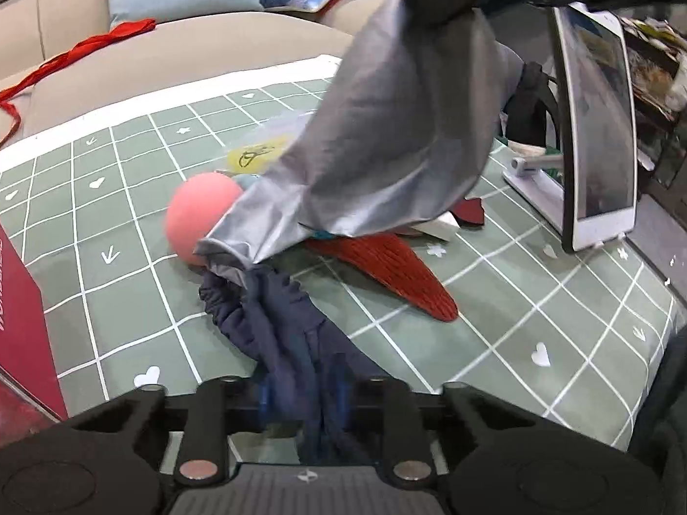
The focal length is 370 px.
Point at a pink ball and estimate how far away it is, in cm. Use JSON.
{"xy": [200, 215], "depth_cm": 18.0}
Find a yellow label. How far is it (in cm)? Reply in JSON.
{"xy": [257, 154], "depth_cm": 23.4}
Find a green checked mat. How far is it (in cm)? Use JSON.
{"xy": [525, 302], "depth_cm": 19.9}
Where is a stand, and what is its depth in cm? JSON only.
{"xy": [539, 198], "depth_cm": 26.9}
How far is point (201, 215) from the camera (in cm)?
18.0
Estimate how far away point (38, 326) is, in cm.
15.7
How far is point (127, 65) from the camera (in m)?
0.48
